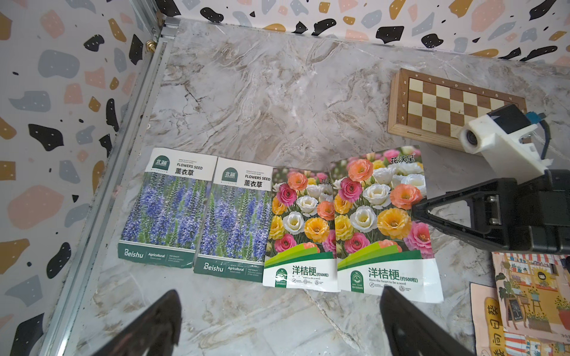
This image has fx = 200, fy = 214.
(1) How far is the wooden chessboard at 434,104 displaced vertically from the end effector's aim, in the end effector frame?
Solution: Around 4.7 cm up, I think.
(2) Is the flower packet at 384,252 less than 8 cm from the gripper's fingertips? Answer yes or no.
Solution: No
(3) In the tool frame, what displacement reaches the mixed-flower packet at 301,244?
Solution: The gripper should go 3.1 cm right, 12.6 cm down and 17.3 cm forward.
